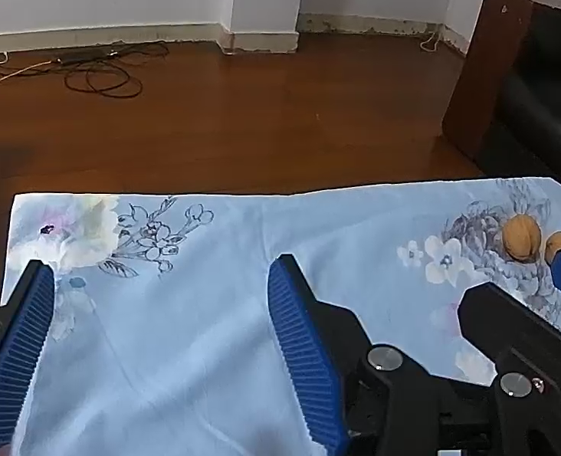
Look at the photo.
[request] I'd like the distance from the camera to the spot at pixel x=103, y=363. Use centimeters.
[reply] 24.1 centimeters
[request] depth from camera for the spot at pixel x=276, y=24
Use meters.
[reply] 1.654 meters
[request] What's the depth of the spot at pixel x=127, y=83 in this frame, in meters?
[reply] 1.375 meters
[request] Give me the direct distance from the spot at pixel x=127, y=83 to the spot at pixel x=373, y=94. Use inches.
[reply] 34.7 inches
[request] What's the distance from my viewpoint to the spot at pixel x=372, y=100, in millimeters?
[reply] 1634 millimeters
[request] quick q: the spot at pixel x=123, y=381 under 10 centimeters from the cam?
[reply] nope
